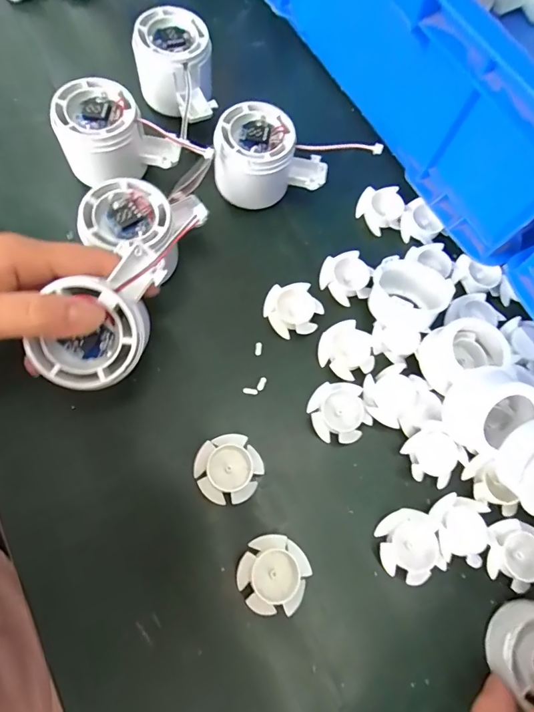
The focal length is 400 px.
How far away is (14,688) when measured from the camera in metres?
0.30

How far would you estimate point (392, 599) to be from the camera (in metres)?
0.24

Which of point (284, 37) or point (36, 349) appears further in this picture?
point (284, 37)

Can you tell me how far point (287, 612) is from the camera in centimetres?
22.5

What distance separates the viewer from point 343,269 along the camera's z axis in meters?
0.31

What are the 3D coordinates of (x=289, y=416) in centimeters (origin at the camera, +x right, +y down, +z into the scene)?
(1.5, 4.1, 27.6)

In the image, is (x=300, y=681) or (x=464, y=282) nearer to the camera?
(x=300, y=681)

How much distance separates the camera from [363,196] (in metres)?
0.33

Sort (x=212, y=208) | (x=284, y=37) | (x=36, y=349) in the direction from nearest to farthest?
(x=36, y=349) < (x=212, y=208) < (x=284, y=37)

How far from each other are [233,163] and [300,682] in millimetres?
327

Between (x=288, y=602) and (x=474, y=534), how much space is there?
122mm

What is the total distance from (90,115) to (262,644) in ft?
1.16

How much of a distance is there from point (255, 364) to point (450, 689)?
22.6 centimetres

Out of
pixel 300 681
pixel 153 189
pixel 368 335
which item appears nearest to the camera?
pixel 300 681

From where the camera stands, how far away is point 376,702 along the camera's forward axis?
227 mm

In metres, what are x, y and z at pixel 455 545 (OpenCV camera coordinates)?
(0.116, 0.116, 0.248)

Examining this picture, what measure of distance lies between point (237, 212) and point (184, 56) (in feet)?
0.39

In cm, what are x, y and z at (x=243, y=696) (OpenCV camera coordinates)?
(-1.3, 18.7, 22.1)

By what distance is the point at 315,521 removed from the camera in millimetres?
255

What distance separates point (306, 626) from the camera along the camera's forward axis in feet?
0.77

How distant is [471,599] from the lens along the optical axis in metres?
0.25

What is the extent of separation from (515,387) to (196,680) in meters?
0.24

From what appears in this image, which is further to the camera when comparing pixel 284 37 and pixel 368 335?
pixel 284 37
